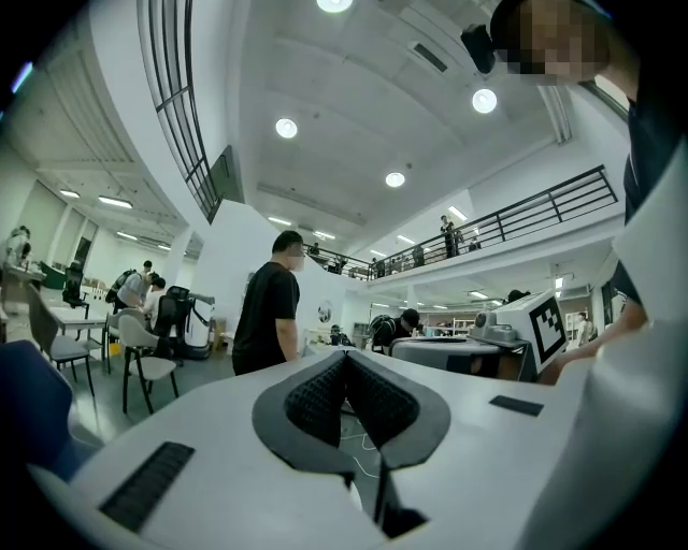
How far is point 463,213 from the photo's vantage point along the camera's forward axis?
6.514 metres

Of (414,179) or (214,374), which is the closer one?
(214,374)

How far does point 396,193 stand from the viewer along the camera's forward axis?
6486 millimetres

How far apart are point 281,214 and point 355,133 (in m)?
6.374

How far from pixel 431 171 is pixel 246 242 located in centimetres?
665.9

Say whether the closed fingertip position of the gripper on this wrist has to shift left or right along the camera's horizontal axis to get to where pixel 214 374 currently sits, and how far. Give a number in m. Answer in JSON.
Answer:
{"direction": "left", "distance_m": 2.167}

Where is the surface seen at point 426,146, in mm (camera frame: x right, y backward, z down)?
(2651, -4195, -4140)

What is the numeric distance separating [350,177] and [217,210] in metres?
5.047

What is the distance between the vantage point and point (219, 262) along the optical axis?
3.809m

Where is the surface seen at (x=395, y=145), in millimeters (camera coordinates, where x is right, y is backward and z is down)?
(1665, -4474, -4253)

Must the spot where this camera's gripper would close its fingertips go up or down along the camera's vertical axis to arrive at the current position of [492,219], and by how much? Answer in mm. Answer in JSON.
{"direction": "up", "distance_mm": 1579}

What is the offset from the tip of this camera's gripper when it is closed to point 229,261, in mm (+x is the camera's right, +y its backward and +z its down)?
(-3174, -3816, -372)

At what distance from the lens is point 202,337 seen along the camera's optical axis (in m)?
2.435

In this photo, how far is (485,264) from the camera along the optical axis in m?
3.155

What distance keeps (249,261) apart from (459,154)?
7362 millimetres

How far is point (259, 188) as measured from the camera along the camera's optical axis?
7.098 meters

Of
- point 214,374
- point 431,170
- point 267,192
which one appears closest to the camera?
point 214,374

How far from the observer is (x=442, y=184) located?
5.289 metres

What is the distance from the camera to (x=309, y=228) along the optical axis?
400.62 inches

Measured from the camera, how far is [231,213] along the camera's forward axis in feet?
13.746

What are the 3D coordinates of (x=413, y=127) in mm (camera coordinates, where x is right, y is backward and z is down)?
(2074, -3735, -4437)

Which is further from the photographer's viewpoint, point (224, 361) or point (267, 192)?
point (267, 192)

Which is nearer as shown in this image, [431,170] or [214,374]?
[214,374]

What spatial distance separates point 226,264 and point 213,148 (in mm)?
3118

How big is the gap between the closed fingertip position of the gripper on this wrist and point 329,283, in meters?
5.588

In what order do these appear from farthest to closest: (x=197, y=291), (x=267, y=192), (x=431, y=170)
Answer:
1. (x=267, y=192)
2. (x=431, y=170)
3. (x=197, y=291)

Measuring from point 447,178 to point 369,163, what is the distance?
9.861 feet
